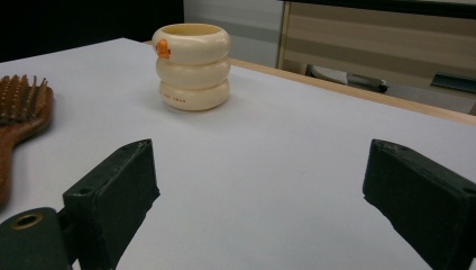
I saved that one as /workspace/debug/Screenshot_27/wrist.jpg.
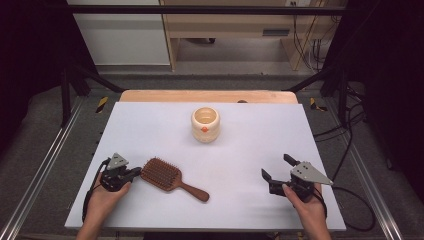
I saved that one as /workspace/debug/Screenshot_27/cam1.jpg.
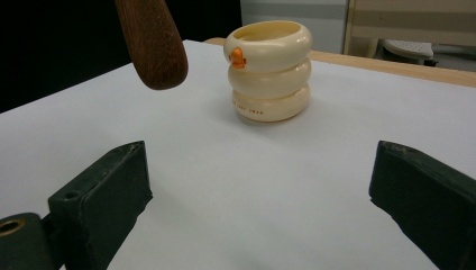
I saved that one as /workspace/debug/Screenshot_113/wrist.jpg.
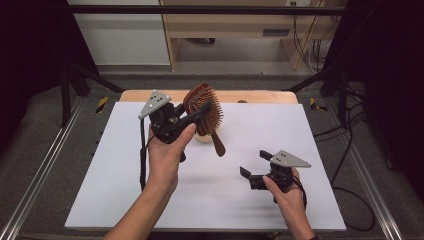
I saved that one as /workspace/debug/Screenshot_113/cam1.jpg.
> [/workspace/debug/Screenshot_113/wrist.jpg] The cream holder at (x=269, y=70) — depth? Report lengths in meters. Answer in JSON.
{"estimate_m": 0.259}
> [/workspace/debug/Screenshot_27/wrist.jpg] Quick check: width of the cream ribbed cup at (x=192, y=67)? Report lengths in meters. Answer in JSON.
{"estimate_m": 0.095}
